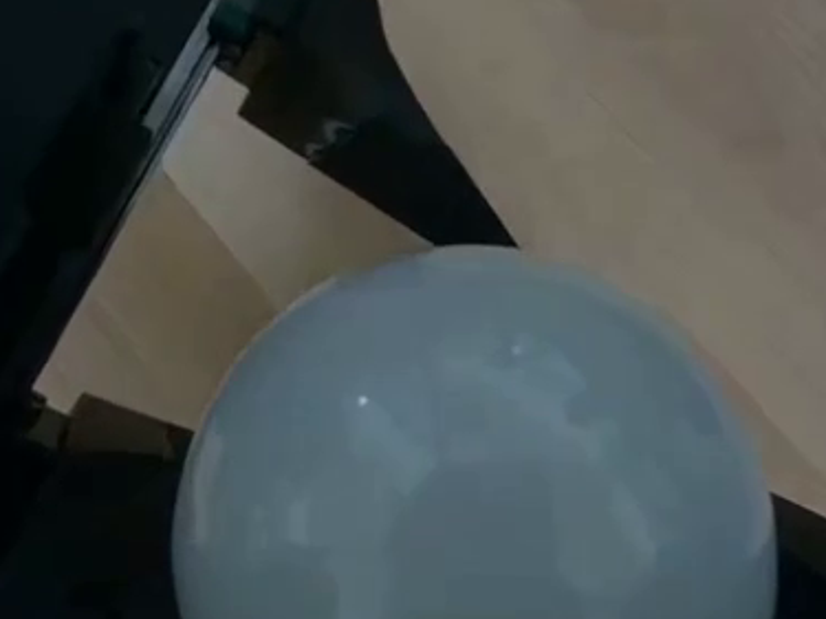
### Do you know how far the fingertips are from the bulb at (474, 549)? Tell me briefly.
From the end effector fingertips to the bulb at (474, 549) it is 1.9 inches.

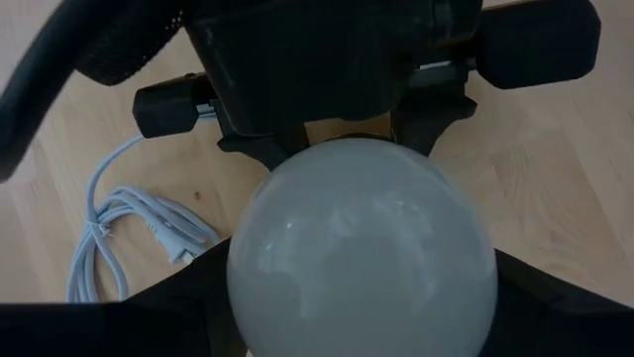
### Do you know how far the fingertips are from the bulb at (362, 278)? Tell me briefly.
From the end effector fingertips to the bulb at (362, 278) it is 1.9 inches.

